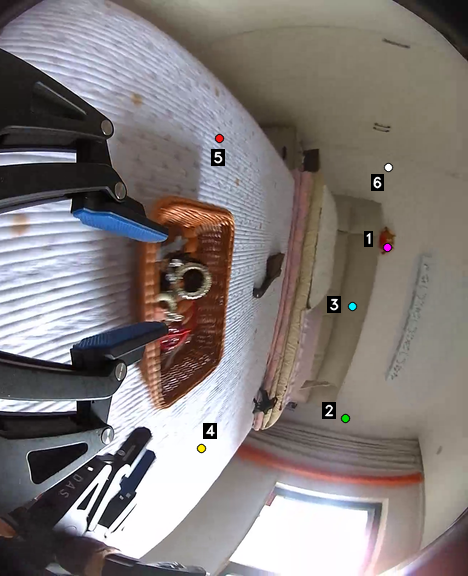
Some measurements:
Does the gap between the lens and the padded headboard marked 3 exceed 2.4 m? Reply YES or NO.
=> NO
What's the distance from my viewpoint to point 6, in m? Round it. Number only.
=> 1.3
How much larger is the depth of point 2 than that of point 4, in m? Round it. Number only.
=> 1.1
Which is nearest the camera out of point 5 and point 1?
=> point 5
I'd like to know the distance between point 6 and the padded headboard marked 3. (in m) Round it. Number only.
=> 1.3
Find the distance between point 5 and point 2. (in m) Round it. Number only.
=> 2.6
